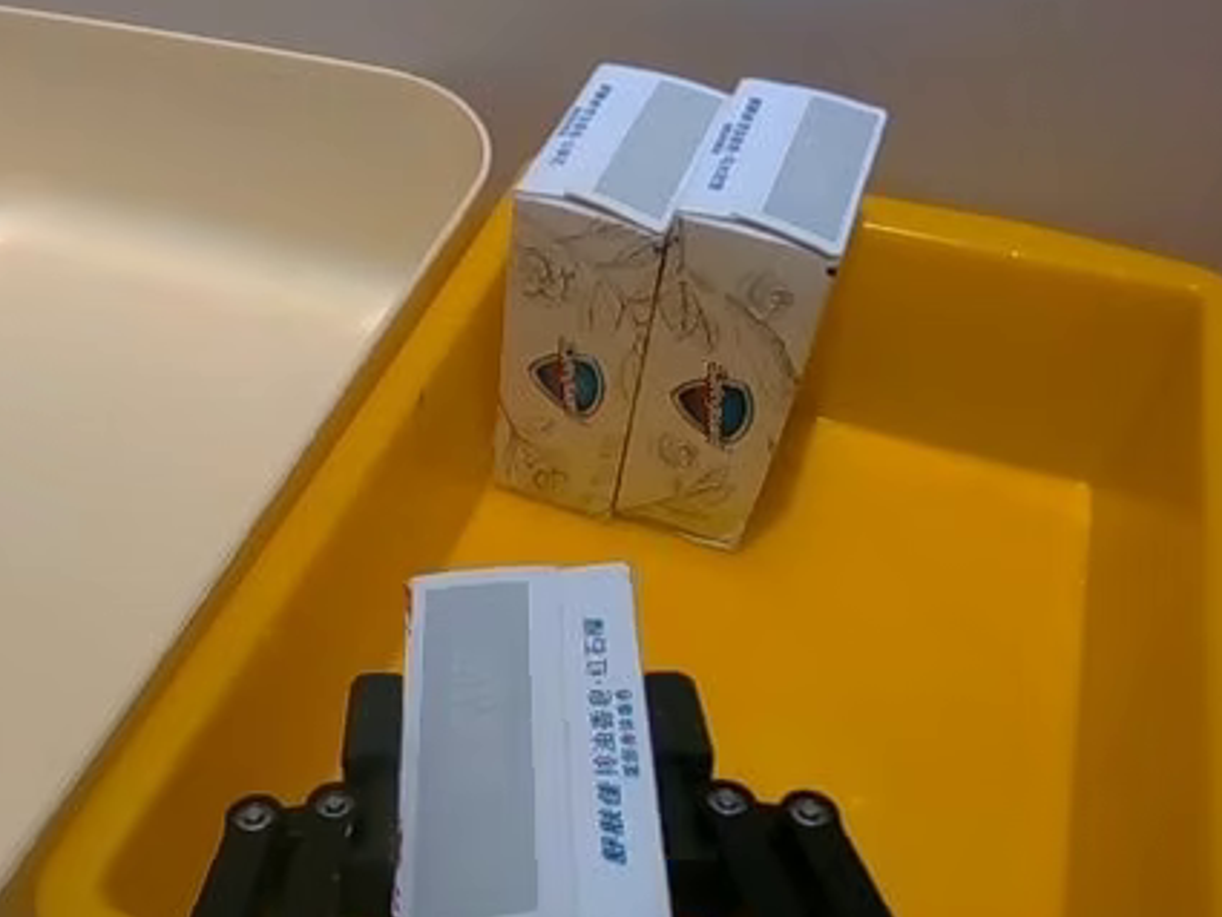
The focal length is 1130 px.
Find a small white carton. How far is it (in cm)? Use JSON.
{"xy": [772, 196], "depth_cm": 23.5}
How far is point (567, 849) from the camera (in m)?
0.144
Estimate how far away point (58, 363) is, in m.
0.371
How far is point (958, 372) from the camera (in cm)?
30.4
